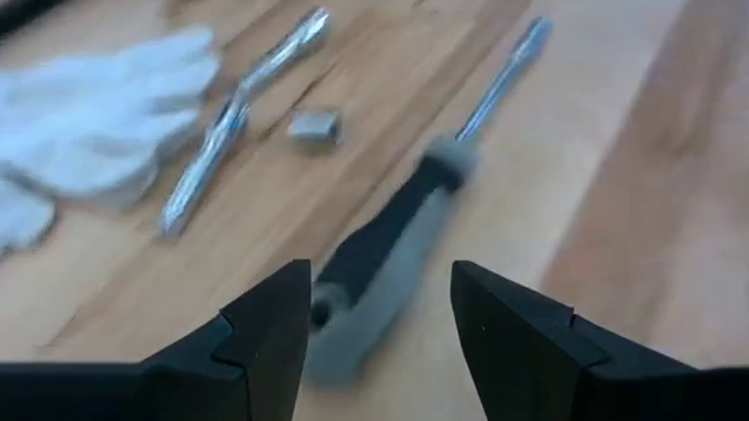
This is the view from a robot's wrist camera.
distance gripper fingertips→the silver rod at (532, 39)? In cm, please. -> It's 17.3 centimeters.
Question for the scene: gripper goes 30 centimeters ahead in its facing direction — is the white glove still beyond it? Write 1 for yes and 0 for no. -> 0
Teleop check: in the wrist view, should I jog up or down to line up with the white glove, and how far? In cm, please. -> Target offset 1.4 centimeters up.
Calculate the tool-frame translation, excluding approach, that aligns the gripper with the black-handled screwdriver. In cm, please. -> Move the gripper 0.3 centimeters left and 1.3 centimeters down.
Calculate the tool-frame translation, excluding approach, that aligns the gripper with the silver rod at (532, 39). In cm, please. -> In the tool frame, pointing the fingers straight at the silver rod at (532, 39) calls for a shift of 8.6 centimeters right and 5.8 centimeters up.
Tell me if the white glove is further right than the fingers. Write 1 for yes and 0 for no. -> 0
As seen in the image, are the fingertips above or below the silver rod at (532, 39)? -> In the image, the fingertips are below the silver rod at (532, 39).
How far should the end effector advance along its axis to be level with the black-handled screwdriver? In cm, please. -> Around 1.8 centimeters forward.
